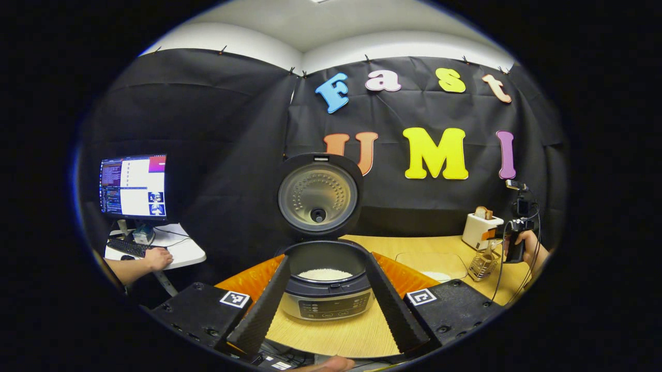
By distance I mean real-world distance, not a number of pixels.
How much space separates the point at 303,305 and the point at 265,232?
2.773 ft

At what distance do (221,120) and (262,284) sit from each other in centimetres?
93.3

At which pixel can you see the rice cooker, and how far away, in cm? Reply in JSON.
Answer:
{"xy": [327, 301], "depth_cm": 18.8}

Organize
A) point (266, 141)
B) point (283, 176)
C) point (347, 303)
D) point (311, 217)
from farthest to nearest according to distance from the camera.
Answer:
point (266, 141) → point (311, 217) → point (283, 176) → point (347, 303)

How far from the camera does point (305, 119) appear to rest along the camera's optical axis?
990 mm

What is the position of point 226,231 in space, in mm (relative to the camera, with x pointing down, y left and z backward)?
(283, 582, -756)

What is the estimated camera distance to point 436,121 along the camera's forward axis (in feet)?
2.032

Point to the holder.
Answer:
(483, 264)

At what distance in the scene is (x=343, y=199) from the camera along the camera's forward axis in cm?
40.6

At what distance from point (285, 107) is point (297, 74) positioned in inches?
16.08

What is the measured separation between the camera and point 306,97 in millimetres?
1007

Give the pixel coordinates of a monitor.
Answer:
(134, 185)

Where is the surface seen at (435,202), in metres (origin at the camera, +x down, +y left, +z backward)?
(0.085, -0.510, -0.674)

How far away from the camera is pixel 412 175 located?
71.7cm

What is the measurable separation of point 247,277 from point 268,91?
117.2 cm

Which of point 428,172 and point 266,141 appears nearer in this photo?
point 428,172

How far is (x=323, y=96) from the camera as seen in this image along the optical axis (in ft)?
3.108

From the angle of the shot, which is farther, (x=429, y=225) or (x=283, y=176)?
(x=429, y=225)

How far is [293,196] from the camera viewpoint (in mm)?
390

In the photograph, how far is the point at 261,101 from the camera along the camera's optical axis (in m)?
0.847
